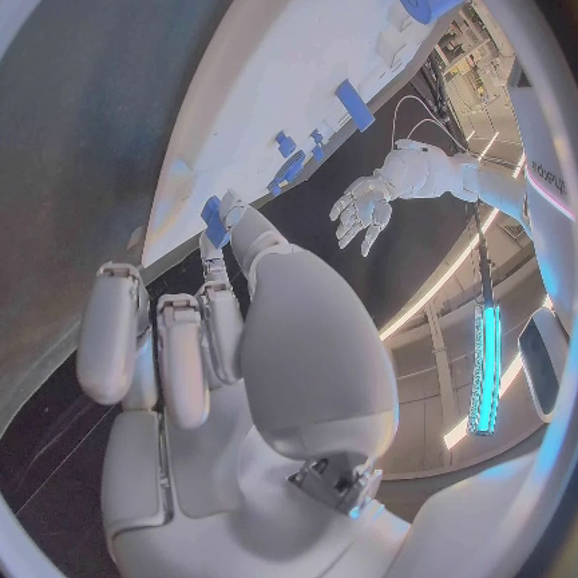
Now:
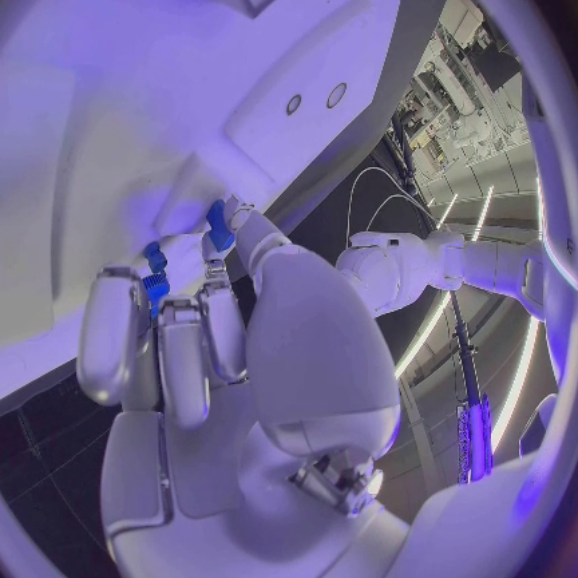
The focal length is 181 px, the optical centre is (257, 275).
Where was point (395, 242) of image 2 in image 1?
[425, 150]
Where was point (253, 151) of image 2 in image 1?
[362, 92]
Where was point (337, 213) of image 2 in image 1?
[381, 129]
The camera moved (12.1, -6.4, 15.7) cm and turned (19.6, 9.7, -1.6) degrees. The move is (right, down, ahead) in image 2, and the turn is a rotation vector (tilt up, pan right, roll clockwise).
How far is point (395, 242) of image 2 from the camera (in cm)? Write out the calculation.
Same point in image 1: (425, 150)
Lens distortion: too large to triangulate
Estimated depth ≈ 22.3 cm
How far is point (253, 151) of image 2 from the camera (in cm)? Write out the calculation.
Same point in image 1: (362, 92)
Lens distortion: too large to triangulate
Estimated depth ≈ 11.1 cm
